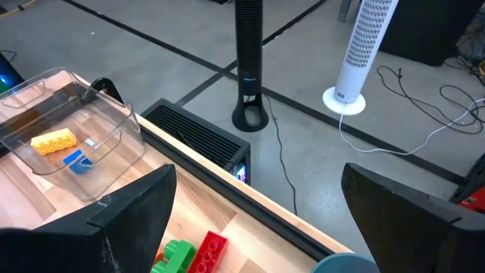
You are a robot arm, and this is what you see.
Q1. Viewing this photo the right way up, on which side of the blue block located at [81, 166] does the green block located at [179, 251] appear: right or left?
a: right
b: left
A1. a

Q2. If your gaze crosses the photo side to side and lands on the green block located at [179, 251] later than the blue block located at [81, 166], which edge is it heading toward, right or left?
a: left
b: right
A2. b

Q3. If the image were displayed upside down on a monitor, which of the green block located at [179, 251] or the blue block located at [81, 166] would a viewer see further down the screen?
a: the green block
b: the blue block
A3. b

